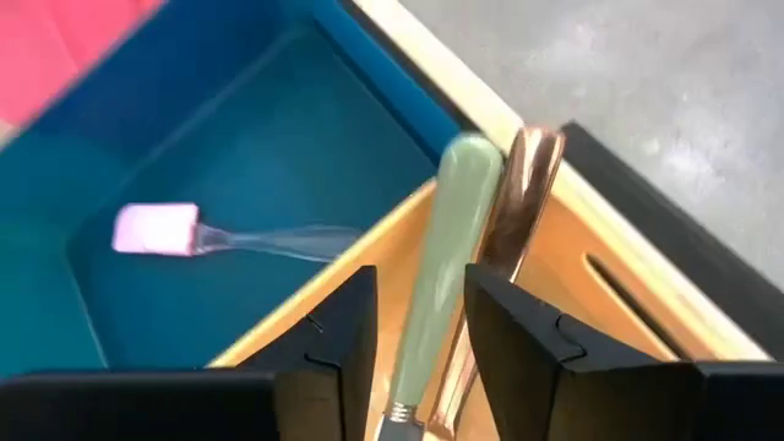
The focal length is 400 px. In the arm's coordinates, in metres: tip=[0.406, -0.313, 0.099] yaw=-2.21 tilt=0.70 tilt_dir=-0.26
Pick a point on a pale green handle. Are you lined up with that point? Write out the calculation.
Pale green handle: at (444, 221)
Spot straight below the gripper: (443, 293)
Offset right in the picture ~ 0.002 m
Offset up in the picture ~ 0.022 m
Picture right, in the arm's axes = (cos(yaw), sin(yaw)) = (cos(-2.21), sin(-2.21)) = (-0.597, -0.803)
Picture up, in the arm's axes = (-sin(yaw), cos(yaw)) = (0.803, -0.597)
Move = offset right * picture right + offset up * picture up = 0.002 * (-0.597, -0.803) + 0.022 * (0.803, -0.597) = (0.016, -0.015) m
Target = tip + move = (0.406, -0.313) + (0.016, -0.015) = (0.422, -0.328) m
Length of the move = sqrt(0.016**2 + (-0.015)**2) = 0.022 m
Lined up (within 0.02 m)? 0.022 >= 0.02, so no
